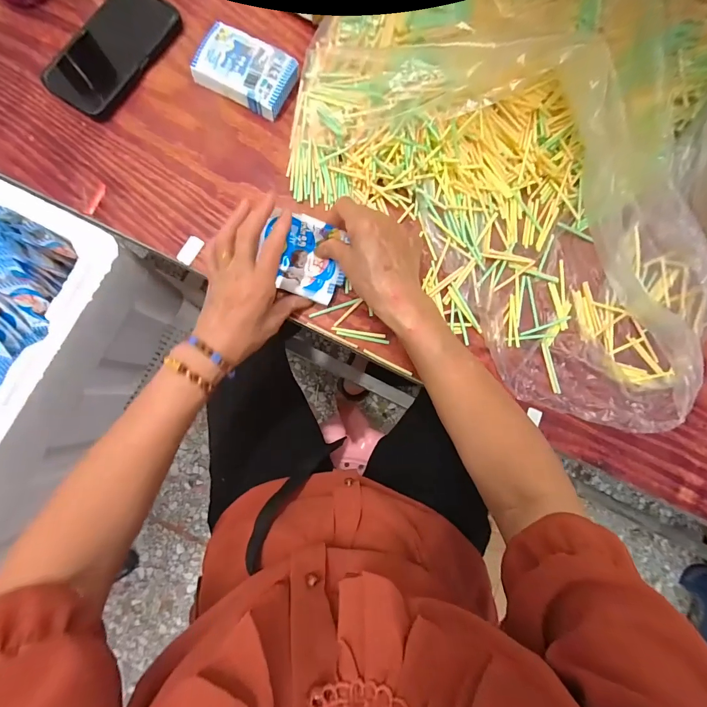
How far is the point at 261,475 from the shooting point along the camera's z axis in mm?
509

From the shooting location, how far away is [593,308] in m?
0.443

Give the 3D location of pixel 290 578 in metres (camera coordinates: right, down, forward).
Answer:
(-0.047, 0.169, 0.273)

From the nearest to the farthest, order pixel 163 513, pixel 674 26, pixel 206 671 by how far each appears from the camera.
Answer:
pixel 206 671 < pixel 674 26 < pixel 163 513

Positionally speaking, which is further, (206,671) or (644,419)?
(644,419)

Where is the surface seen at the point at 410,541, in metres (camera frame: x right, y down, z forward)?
(0.059, 0.194, 0.375)

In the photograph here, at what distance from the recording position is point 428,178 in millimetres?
431

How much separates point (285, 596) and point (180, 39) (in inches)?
23.70

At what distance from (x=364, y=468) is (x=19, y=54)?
68.9 cm

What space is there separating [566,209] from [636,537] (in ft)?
3.409

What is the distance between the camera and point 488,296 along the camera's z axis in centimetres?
42.6

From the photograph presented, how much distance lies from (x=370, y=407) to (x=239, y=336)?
2.377 ft

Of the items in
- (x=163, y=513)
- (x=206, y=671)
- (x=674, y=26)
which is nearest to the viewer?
(x=206, y=671)

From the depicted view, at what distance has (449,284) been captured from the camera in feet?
1.393

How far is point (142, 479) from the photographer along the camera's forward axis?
1.000 ft

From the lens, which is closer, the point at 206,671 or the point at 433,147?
the point at 206,671

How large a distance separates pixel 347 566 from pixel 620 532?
1087mm

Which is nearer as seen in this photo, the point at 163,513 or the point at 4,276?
the point at 4,276

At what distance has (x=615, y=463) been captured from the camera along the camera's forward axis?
1.398 feet

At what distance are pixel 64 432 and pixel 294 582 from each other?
1.228 ft

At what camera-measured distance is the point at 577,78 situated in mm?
396

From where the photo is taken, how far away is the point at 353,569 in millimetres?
312

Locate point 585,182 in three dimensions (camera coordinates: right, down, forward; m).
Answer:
(0.245, -0.180, 0.383)
